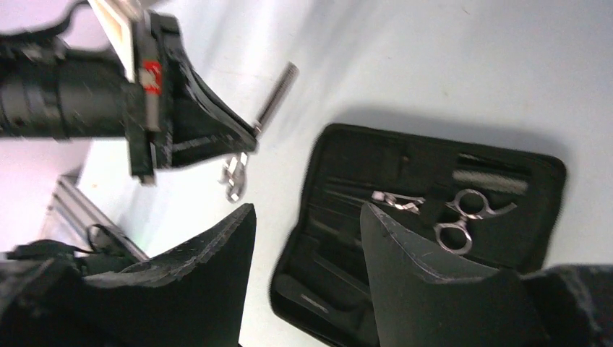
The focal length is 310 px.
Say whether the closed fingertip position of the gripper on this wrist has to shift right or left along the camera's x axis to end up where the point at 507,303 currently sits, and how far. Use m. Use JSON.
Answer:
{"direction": "right", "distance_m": 0.030}

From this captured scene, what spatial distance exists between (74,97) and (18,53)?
3.4 cm

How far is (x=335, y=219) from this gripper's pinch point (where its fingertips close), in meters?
0.176

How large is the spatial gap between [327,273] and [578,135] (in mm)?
240

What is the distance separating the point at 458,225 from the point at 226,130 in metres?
0.206

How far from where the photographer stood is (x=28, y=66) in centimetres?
17.0

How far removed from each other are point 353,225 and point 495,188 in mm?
129

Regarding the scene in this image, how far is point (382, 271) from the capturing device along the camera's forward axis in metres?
0.108

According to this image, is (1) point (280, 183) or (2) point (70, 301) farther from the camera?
(1) point (280, 183)

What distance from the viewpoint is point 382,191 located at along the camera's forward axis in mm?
298

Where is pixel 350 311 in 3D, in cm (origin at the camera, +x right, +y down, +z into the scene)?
(3.9, 12.6, 28.6)

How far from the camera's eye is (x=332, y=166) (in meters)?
0.330

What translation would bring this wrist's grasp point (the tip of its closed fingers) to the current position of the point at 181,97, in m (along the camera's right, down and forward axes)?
(-0.085, -0.069, 0.058)

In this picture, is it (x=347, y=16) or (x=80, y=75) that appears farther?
(x=347, y=16)

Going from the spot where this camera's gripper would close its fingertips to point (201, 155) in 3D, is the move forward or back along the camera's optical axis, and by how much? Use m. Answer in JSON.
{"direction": "forward", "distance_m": 0.106}

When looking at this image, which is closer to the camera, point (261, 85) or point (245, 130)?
point (245, 130)

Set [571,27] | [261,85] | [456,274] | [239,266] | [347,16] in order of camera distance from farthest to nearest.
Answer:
[261,85] > [347,16] > [571,27] > [239,266] > [456,274]

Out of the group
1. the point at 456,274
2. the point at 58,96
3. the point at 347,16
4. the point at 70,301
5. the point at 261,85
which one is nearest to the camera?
the point at 70,301

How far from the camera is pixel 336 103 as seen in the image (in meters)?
0.349

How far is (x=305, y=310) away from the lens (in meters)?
0.304

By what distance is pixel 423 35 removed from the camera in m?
0.311

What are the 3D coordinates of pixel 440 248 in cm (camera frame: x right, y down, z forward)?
(3.9, 2.2, 9.3)

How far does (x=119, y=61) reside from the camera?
0.189 m

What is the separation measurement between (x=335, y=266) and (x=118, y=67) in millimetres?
242

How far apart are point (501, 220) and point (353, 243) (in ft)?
0.422

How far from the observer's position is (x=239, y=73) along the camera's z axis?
1.417 ft

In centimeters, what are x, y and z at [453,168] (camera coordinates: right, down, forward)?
(12.5, -0.5, 26.7)
